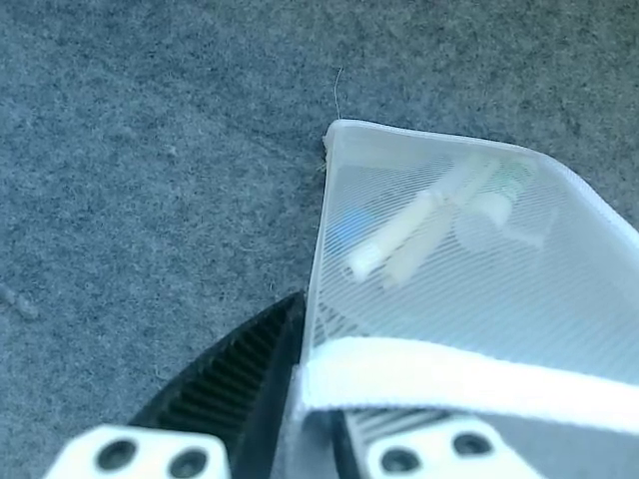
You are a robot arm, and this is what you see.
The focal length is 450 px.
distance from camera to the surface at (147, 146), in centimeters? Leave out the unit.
26.1
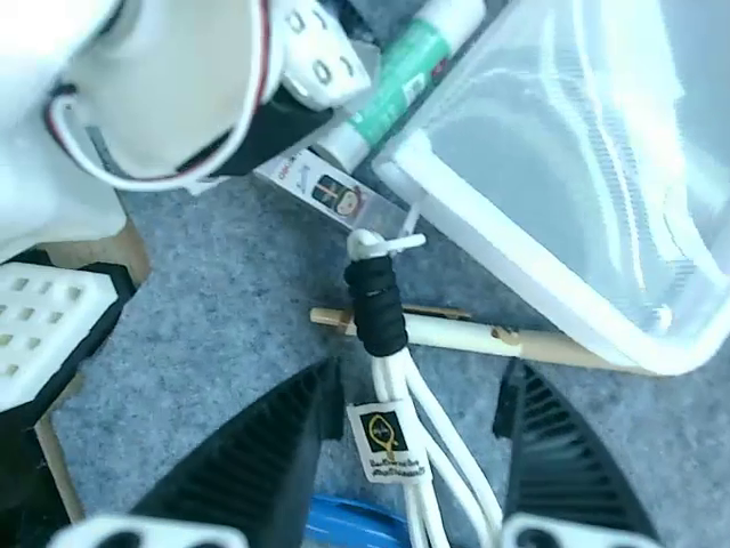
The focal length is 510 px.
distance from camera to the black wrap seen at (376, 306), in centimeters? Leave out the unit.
16.6
